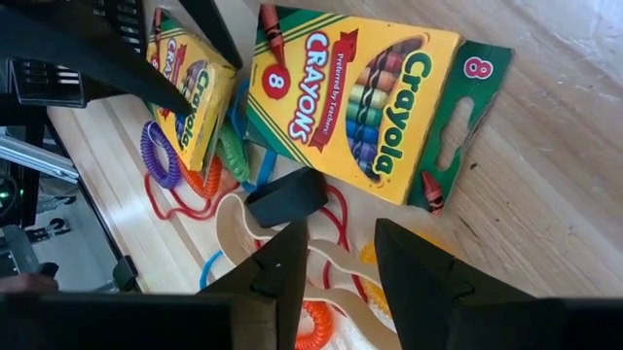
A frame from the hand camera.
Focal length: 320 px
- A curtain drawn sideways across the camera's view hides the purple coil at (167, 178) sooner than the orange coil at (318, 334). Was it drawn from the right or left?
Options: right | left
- left
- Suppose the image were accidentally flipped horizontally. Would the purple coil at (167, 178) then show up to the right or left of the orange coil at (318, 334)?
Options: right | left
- right
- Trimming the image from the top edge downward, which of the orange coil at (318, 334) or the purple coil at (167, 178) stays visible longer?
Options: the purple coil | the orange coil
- the orange coil
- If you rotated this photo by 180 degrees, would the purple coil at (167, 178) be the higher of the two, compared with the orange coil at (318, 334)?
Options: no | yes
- no
